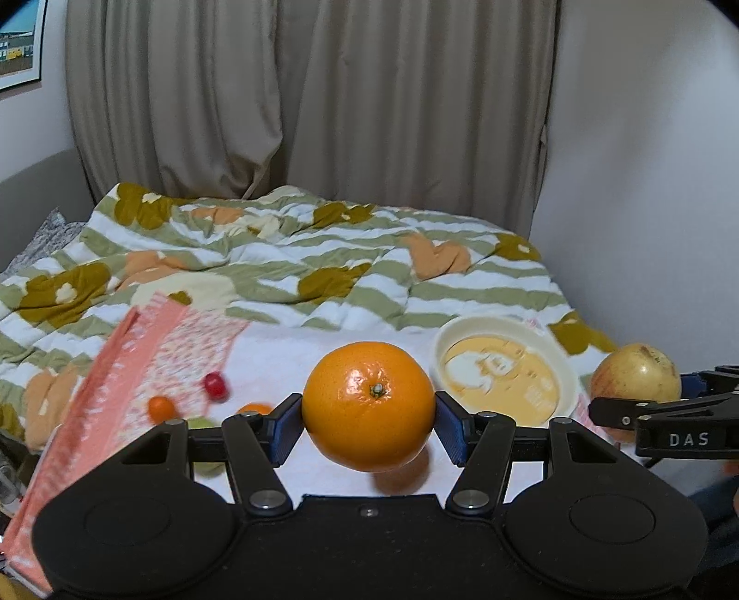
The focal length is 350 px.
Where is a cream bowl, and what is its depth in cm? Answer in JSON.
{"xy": [508, 377], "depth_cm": 42.0}
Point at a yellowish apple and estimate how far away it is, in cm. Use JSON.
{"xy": [637, 375], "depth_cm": 16.5}
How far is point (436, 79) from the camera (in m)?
1.114
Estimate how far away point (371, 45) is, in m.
1.019
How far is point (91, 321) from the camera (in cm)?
68.5
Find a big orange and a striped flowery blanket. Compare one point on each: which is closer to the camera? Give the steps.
Big orange: at (368, 405), depth ≈ 12.4 cm
Striped flowery blanket: at (323, 258), depth ≈ 98.3 cm
Compare the depths: 12.4 < 98.3
Answer: big orange
